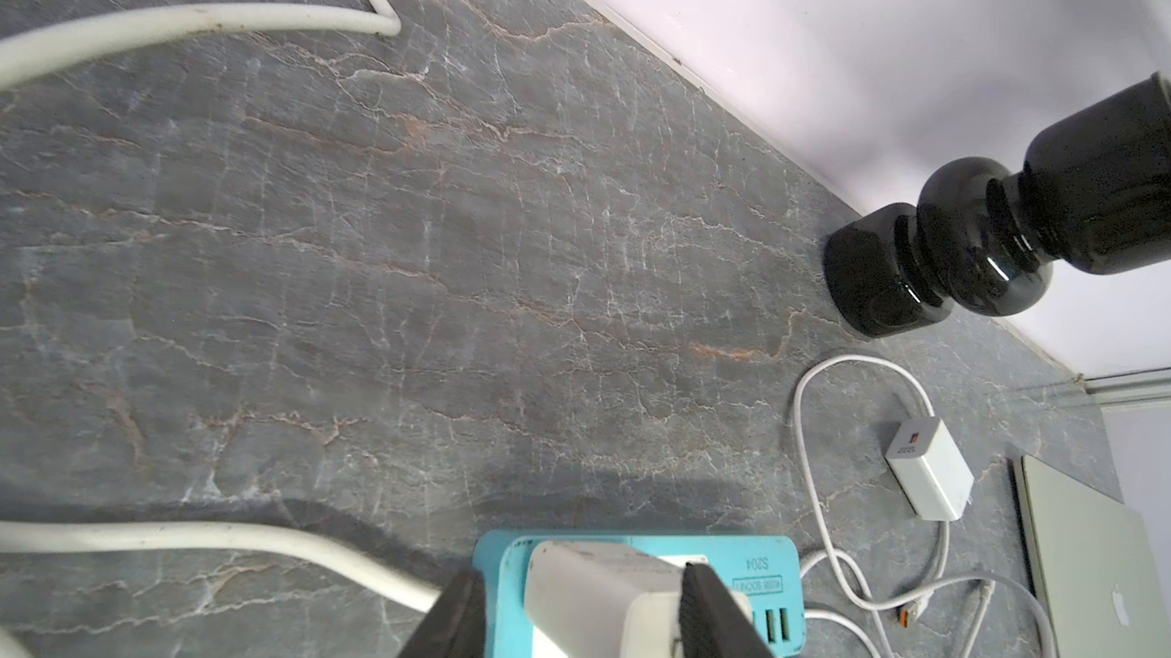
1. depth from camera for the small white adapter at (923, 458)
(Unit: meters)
It's roughly 0.324 m from the lens.
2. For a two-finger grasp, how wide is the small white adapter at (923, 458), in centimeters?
4.9 cm
